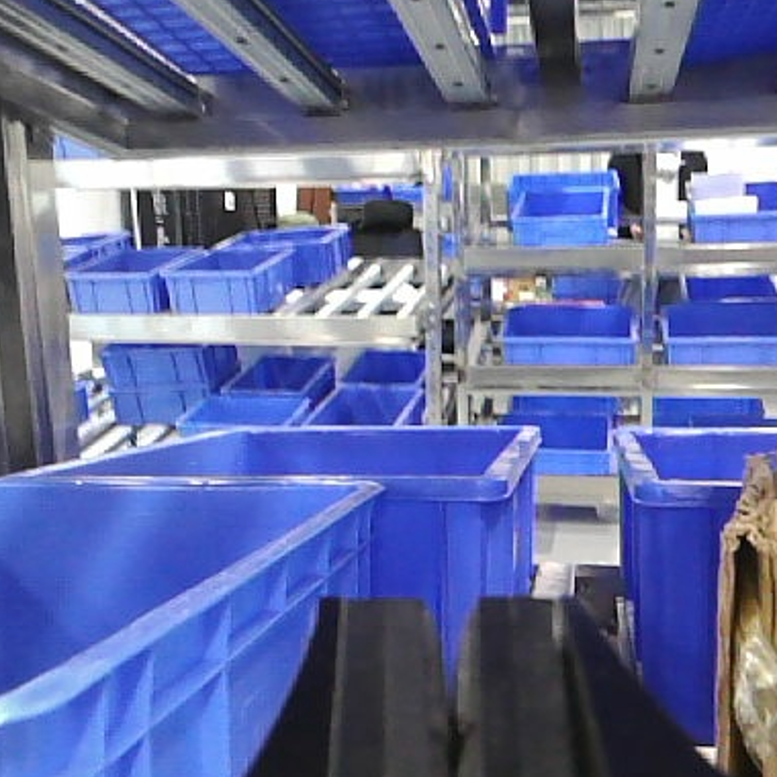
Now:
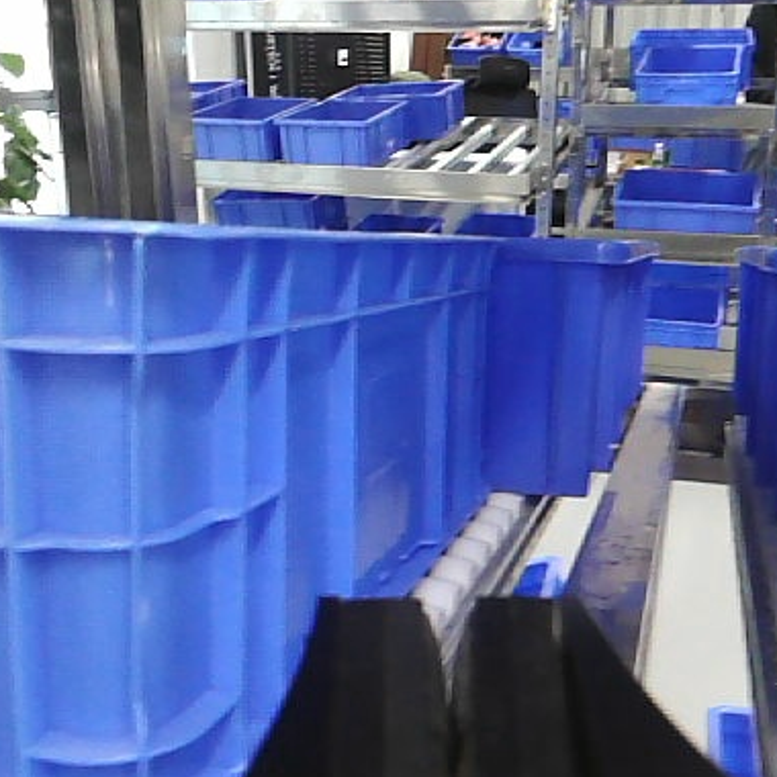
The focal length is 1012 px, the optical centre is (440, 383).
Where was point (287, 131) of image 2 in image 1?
[174, 284]
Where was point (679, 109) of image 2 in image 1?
[555, 251]
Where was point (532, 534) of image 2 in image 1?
hidden
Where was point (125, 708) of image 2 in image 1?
out of view
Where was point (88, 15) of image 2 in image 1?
out of view
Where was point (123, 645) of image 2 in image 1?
out of view
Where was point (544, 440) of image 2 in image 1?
hidden
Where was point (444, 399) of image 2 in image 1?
hidden
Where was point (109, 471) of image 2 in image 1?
out of view
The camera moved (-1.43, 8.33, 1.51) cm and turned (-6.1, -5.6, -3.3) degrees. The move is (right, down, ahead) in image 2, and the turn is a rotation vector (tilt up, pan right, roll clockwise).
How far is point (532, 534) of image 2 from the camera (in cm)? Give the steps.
Match in image 1: hidden, so can't triangulate
Depth: about 66.7 cm
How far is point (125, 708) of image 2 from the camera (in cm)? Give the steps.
Match in image 1: out of view, so can't triangulate
Depth: about 26.6 cm
